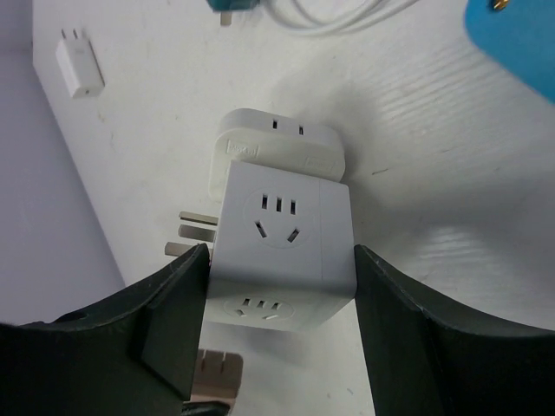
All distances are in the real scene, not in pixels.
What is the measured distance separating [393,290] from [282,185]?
0.070 meters

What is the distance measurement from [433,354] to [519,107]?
9.4 cm

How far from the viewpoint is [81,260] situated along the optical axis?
71.3 centimetres

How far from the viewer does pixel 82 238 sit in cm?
71.8

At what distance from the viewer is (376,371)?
10.9cm

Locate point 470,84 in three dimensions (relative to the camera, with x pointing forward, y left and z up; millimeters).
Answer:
(124, -68, 47)

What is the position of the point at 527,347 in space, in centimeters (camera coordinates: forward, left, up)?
(4.6, -3.3, -1.8)

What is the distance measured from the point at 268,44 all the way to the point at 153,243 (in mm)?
366

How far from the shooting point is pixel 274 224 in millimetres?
136

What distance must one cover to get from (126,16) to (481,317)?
14.36 inches

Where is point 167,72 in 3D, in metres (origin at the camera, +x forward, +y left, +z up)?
(0.287, 0.099, 0.120)

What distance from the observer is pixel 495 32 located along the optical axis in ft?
0.330

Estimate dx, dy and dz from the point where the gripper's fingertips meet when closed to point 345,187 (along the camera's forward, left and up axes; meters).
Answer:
(0.008, -0.029, 0.030)

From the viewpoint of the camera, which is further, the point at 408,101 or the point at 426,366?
the point at 408,101

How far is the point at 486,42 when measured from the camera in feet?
0.341

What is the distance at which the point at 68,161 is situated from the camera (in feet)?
2.374

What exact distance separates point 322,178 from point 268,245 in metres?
0.045

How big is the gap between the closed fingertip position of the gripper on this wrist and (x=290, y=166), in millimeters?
40

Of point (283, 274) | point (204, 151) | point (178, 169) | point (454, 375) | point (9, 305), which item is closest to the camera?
point (454, 375)

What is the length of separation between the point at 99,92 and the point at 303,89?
364mm

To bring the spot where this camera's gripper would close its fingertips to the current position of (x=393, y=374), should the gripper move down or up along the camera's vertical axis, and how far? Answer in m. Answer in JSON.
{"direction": "down", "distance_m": 0.027}

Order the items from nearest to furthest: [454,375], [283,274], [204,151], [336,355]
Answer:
[454,375]
[283,274]
[336,355]
[204,151]

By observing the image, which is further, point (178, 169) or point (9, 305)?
point (9, 305)

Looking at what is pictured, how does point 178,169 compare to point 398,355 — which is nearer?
point 398,355

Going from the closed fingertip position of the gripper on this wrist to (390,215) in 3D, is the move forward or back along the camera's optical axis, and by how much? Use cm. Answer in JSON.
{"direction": "forward", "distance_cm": 1.9}

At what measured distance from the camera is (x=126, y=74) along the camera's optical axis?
0.354m

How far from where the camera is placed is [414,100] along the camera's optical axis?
5.53 inches
